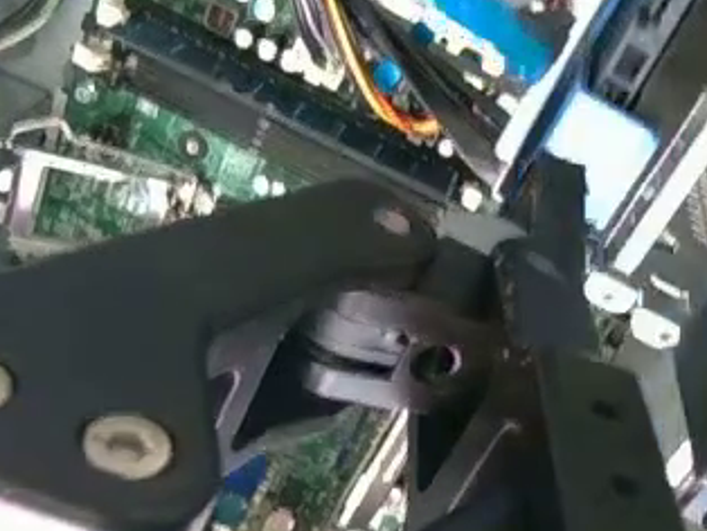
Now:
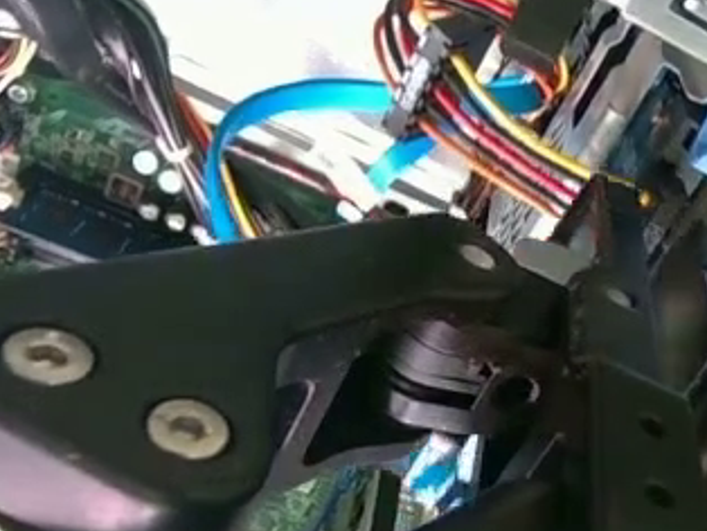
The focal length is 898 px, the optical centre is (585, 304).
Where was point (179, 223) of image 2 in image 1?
[269, 53]
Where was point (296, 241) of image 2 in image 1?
on the gripper
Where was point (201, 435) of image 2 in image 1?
on the gripper
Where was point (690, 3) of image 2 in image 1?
out of view
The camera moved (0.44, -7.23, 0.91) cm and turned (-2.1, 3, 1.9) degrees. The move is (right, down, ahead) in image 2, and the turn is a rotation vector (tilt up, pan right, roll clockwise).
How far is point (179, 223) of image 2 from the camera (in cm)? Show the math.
Same point in image 1: (269, 53)
Lens distortion: small
Corrected for the turn = (269, 53) rotated by (2.1, -3, -1.9) degrees = (202, 23)
Shift in y = 23 - 223 = -200 px
Pixels from centre = 23 - 304 = -281 px
Depth = (focal length * move down - pixels from centre * move ahead) / shift = (898 * (-7.23) - (-281) * 0.91) / (-200) = (-6492.54 - (-255.71)) / (-200) = -6236.83 / (-200) = 31.2 cm
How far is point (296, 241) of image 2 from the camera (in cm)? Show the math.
Same point in image 1: it moves with the camera, so can't triangulate
Depth by eye ≈ 9.5 cm
